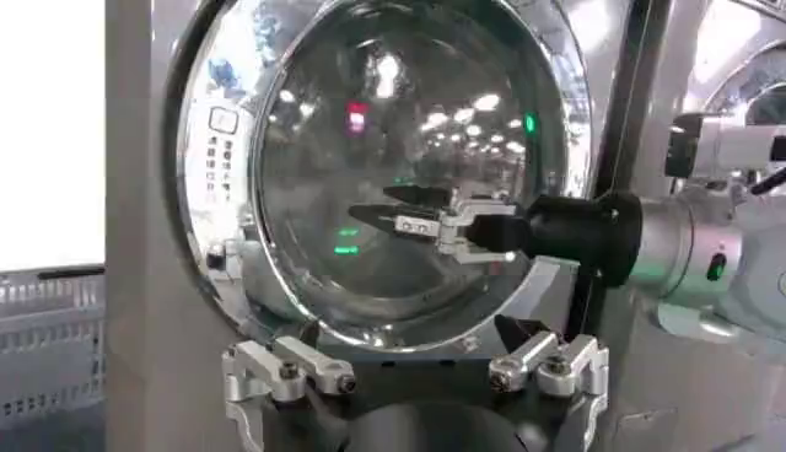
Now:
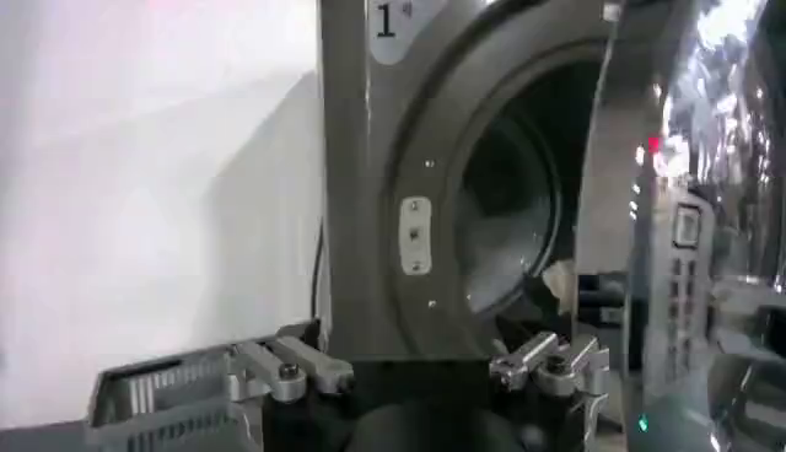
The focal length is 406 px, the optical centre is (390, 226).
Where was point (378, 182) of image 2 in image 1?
[163, 83]
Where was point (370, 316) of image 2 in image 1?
[146, 225]
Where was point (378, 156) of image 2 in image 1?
[164, 54]
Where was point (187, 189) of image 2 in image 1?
out of view
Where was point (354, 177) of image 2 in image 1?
[135, 73]
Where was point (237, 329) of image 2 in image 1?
[57, 252]
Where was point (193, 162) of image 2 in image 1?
out of view
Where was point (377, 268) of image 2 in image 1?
[157, 176]
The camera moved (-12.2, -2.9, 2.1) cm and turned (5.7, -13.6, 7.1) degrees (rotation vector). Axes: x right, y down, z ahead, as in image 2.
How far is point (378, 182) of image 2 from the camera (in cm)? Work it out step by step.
Match in image 1: (163, 83)
Lens distortion: small
With the camera's turn undone = (163, 83) rotated by (-5.7, 13.6, -7.1) degrees = (269, 158)
Disparity in x = 269 - 378 = -109 px
Pixels from centre = 269 - 390 = -121 px
Depth = (focal length * move right - pixels from centre * move ahead) / disparity = (406 * (-12.2) - (-121) * 2.1) / (-109) = (-4953.2 - (-254.1)) / (-109) = -4699.1 / (-109) = 43.1 cm
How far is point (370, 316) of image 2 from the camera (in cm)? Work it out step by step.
Match in image 1: (146, 225)
Lens distortion: small
With the camera's turn undone = (146, 225) rotated by (-5.7, 13.6, -7.1) degrees = (265, 285)
Disparity in x = 265 - 370 = -105 px
Pixels from centre = 265 - 390 = -125 px
Depth = (focal length * move right - pixels from centre * move ahead) / disparity = (406 * (-12.2) - (-125) * 2.1) / (-105) = (-4953.2 - (-262.5)) / (-105) = -4690.7 / (-105) = 44.7 cm
